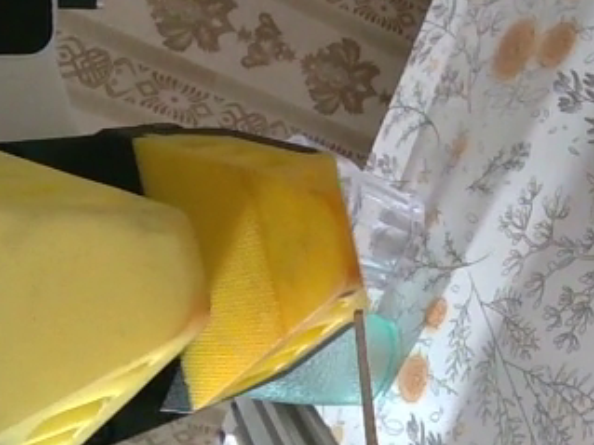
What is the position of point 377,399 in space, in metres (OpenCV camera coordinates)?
(0.049, 0.107, 0.438)

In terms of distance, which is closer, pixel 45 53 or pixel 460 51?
pixel 45 53

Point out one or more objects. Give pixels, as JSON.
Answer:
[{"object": "key", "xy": [364, 371]}]

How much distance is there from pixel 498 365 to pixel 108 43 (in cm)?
39.7

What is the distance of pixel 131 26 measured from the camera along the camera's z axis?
1.911 feet

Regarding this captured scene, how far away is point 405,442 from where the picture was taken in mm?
401

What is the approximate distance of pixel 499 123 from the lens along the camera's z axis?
0.412 m

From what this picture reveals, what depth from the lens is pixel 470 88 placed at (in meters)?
0.458

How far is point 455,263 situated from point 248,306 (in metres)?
0.303

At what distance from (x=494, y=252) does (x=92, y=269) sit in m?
0.316

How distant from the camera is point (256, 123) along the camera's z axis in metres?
0.626

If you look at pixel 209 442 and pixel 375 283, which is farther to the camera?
pixel 209 442

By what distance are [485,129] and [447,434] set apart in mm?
178

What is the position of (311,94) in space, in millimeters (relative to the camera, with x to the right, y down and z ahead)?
(14, -111, 632)

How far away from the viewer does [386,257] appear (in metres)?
0.458

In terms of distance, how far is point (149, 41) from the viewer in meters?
0.589

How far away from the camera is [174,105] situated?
1.984 ft

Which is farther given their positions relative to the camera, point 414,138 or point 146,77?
point 146,77
